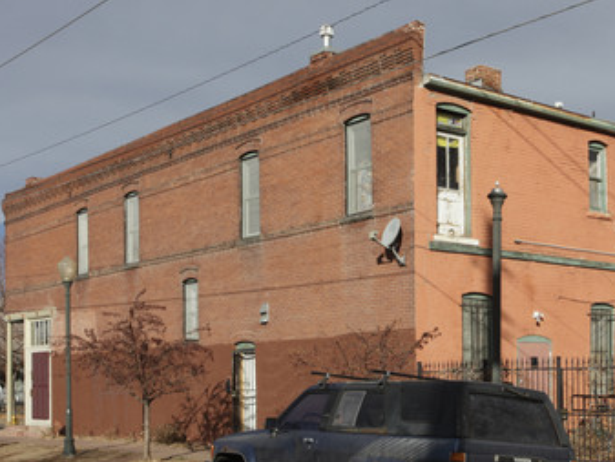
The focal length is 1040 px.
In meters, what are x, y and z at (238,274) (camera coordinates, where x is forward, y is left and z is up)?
(25.66, 1.67, -1.06)

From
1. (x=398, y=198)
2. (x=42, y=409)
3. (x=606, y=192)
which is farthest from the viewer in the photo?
(x=42, y=409)

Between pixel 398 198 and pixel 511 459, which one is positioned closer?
pixel 511 459

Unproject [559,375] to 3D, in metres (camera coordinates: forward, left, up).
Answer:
(17.12, -4.20, -2.41)

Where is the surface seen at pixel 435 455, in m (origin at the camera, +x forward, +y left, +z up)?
(10.36, -1.27, -2.25)

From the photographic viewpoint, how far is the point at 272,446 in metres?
12.6

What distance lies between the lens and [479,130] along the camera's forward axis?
21.4m

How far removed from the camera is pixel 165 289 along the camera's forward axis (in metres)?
28.9

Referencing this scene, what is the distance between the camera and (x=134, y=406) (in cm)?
3012

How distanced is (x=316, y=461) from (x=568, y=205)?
13.1 m

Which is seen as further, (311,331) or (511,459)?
(311,331)

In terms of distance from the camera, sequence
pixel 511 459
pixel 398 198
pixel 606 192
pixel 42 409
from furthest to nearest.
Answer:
pixel 42 409 > pixel 606 192 > pixel 398 198 > pixel 511 459

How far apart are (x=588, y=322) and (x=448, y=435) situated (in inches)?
539

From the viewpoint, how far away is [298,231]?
76.9 feet

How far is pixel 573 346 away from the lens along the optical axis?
74.5ft

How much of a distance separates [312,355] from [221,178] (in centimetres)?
608

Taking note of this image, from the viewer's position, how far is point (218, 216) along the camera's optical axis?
26.6 metres

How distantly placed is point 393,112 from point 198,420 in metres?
10.1

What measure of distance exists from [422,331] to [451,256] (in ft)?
5.80

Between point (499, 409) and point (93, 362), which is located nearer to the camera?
point (499, 409)

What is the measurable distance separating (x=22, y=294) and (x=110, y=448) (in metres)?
12.9

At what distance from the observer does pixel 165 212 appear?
95.7 feet

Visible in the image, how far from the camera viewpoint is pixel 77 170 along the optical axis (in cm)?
3406
